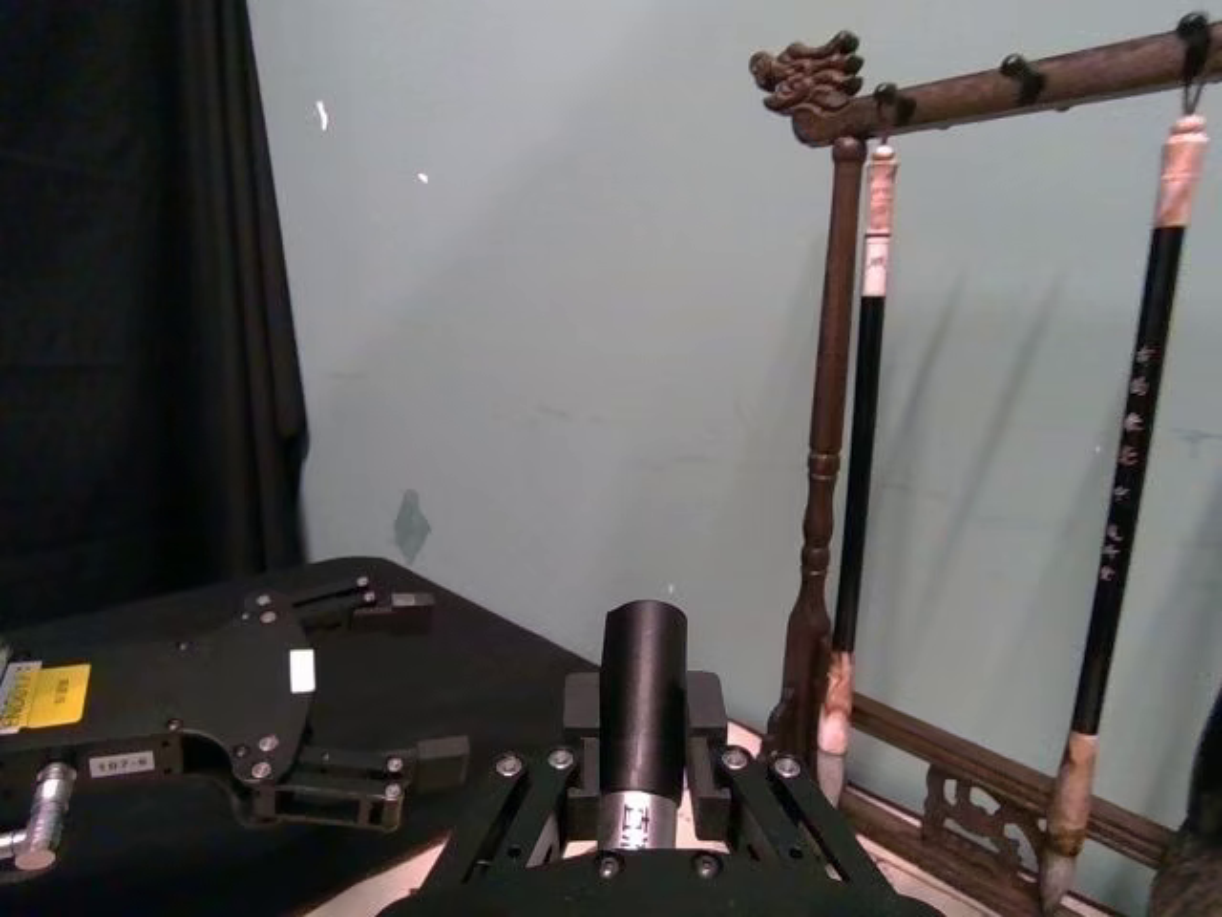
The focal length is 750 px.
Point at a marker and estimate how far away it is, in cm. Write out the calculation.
Pixel: (644, 709)
Edges: (599, 725), (683, 726)
Span in pixels = √((683 - 599)² + (726 - 725)²) = 84 px
Physical span ≈ 1.7 cm
Distance from the camera = focal length · physical span / span in pixels = 750 · 1.7 / 84 = 15.2 cm
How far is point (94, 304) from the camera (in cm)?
73.3
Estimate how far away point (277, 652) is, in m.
0.276
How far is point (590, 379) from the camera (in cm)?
53.2
